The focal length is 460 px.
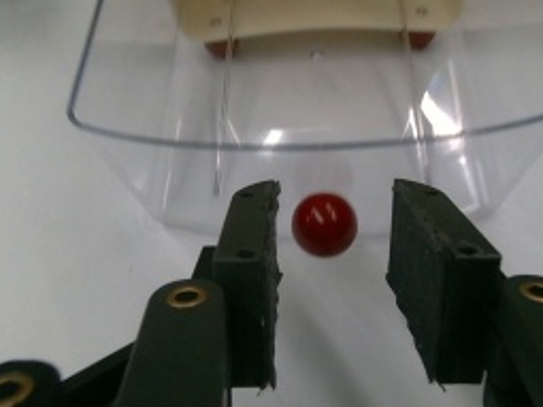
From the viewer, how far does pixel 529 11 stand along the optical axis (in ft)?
0.738

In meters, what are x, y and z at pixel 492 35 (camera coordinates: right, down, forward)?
(0.107, -0.081, 0.215)

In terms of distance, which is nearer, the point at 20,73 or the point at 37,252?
the point at 37,252

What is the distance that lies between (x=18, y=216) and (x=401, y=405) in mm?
145

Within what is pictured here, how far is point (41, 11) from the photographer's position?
0.269 meters

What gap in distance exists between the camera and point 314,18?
201 mm

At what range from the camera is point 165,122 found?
198 millimetres

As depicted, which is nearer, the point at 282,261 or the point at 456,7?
the point at 282,261

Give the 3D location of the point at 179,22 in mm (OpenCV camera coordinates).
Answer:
(-41, -82, 208)

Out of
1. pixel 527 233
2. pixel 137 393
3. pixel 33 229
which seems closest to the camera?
pixel 137 393

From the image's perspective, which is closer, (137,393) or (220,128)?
(137,393)

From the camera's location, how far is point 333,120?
188mm

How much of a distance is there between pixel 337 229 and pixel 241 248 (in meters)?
0.037

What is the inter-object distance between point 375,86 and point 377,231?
77 millimetres

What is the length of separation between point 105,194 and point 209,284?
117 millimetres

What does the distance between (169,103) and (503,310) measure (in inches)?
6.71

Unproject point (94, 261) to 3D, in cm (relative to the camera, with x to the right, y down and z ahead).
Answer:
(-5.8, 1.9, 15.7)

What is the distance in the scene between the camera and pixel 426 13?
0.197 metres

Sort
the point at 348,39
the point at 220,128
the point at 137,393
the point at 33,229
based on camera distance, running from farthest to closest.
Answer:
the point at 348,39 > the point at 220,128 > the point at 33,229 > the point at 137,393

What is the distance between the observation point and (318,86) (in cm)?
20.2

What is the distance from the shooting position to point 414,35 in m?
0.202

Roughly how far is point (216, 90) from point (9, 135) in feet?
0.295

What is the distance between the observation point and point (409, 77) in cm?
20.1
